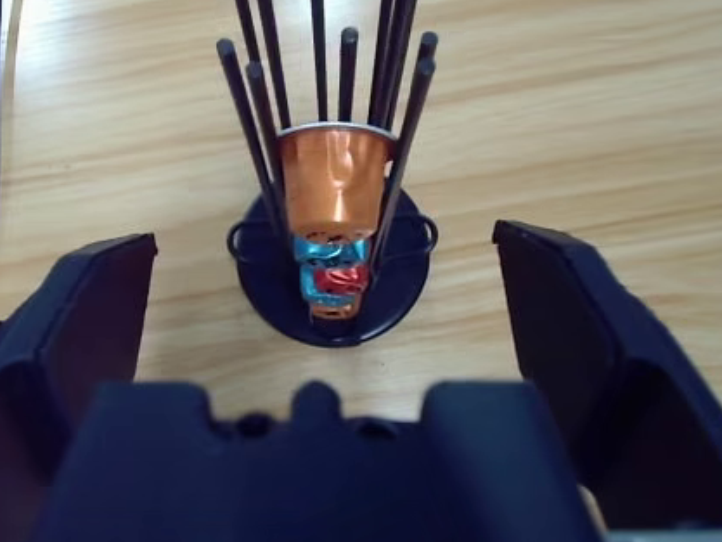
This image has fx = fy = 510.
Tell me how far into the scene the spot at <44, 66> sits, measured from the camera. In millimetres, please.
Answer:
Estimated at 320 mm.
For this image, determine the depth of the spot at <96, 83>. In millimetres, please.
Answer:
Around 319 mm.
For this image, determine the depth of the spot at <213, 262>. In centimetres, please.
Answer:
It's 29.4 cm away.
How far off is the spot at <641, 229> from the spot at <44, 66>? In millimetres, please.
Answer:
About 389 mm.
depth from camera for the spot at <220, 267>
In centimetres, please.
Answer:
I'd say 29.3 cm.
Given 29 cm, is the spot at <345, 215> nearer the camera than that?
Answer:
Yes
